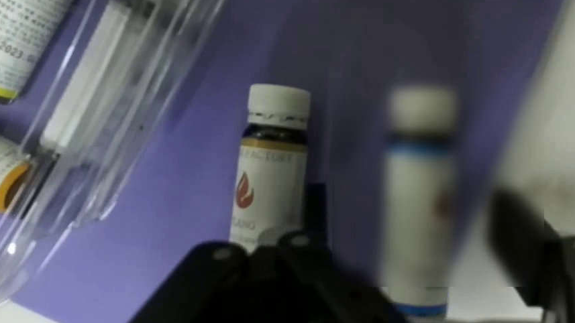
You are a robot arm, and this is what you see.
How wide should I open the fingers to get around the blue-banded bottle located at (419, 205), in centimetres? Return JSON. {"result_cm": 2.3}
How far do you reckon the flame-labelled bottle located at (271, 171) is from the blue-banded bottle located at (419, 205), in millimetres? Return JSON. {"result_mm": 49}
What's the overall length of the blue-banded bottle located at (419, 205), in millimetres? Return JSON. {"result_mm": 75}
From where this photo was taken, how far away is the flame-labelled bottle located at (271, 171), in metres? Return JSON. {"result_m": 0.162}
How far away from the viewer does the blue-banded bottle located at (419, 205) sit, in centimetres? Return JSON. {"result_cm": 15.8}
